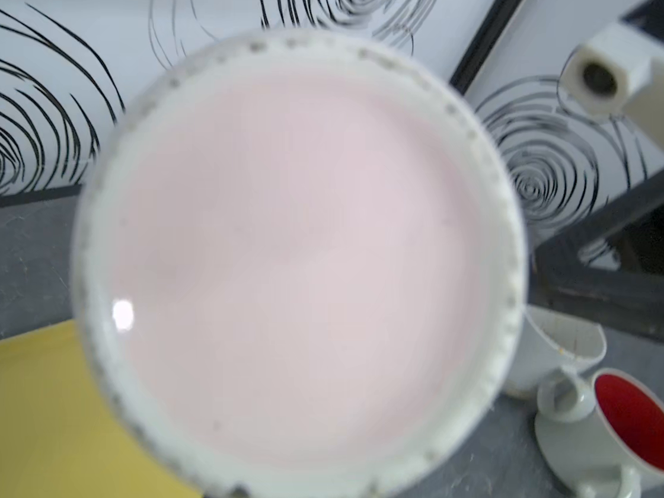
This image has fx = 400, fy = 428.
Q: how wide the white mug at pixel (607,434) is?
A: 11.4cm
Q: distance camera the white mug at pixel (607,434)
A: 32.9cm
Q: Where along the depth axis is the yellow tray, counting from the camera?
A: 26.5cm
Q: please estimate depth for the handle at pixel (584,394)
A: 33.9cm
